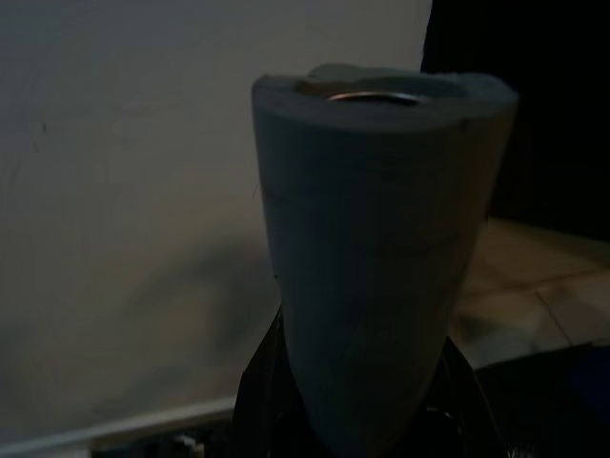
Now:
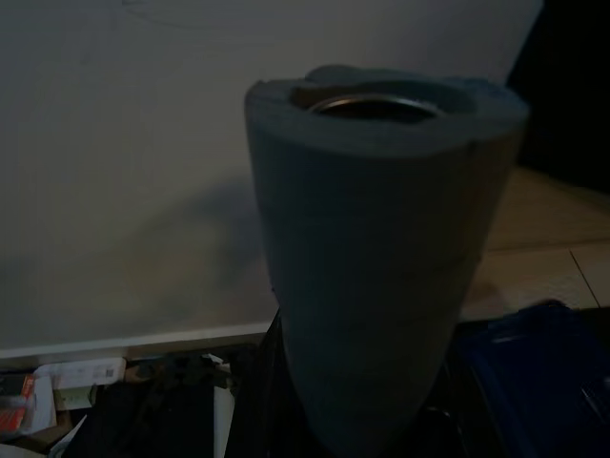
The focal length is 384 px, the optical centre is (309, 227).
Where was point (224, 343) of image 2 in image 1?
[198, 423]
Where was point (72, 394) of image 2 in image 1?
out of view
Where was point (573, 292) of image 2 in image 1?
[543, 333]
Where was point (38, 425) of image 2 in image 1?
out of view
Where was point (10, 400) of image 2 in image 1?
out of view
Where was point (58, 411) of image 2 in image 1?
out of view
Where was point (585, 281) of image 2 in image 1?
[553, 320]
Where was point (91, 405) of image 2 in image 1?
out of view
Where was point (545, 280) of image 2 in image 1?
[515, 323]
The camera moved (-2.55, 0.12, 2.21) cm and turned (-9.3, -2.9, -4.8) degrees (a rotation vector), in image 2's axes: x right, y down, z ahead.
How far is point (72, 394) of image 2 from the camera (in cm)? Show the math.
In image 1: out of view, so can't triangulate
Estimated depth ≈ 64.2 cm
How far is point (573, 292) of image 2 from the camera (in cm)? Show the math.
In image 1: (543, 333)
Lens distortion: small
Corrected for the turn = (543, 333) rotated by (9.3, 2.9, 4.8) degrees = (554, 290)
Parallax in x = 554 − 573 = -19 px
Pixels from centre = 554 − 309 = 245 px
Depth = (focal length × move right − pixels from centre × move ahead) ÷ parallax = (384 × (-2.55) − 245 × 2.21) ÷ (-19) = (-979.2 − 541.45) ÷ (-19) = -1520.65 ÷ (-19) = 80.0 cm
